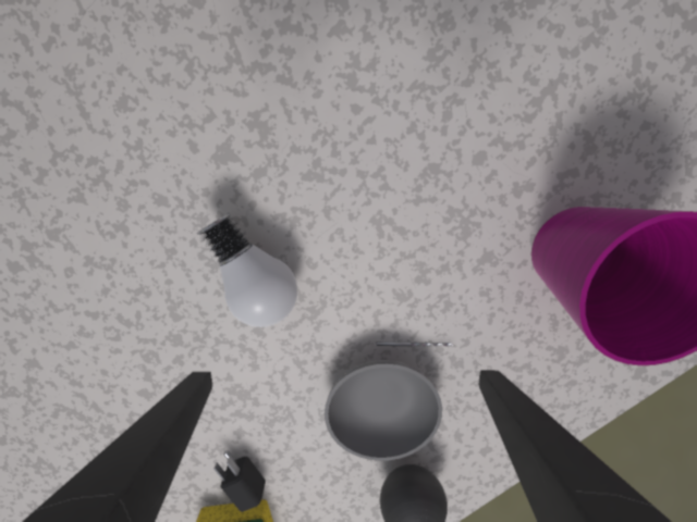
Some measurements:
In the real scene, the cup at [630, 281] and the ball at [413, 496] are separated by 22.7 centimeters, point to point.
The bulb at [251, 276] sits 23.8 centimeters from the camera.
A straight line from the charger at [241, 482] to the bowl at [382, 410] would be 13.2 centimeters long.
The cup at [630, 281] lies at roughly 25.8 centimeters from the camera.
